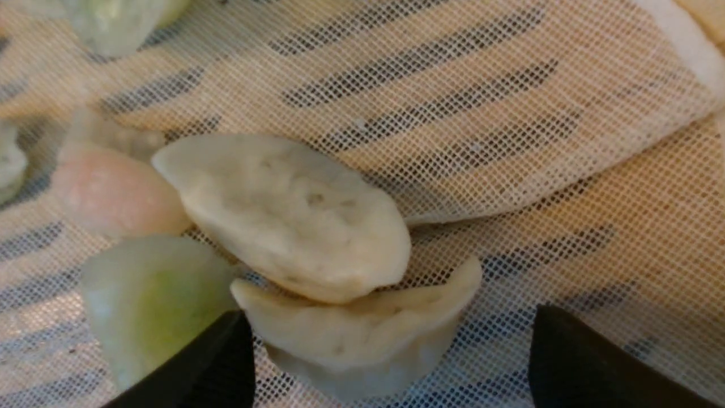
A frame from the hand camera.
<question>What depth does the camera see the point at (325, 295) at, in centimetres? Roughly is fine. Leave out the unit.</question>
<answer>11</answer>
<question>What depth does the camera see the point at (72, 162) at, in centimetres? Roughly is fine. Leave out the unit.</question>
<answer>13</answer>
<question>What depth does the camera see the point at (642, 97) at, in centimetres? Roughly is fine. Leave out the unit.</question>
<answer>11</answer>
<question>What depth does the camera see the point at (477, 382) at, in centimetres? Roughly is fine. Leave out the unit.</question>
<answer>12</answer>
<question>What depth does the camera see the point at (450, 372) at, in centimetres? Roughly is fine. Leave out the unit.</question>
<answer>12</answer>
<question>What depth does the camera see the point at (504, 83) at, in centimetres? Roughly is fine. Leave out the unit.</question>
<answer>12</answer>
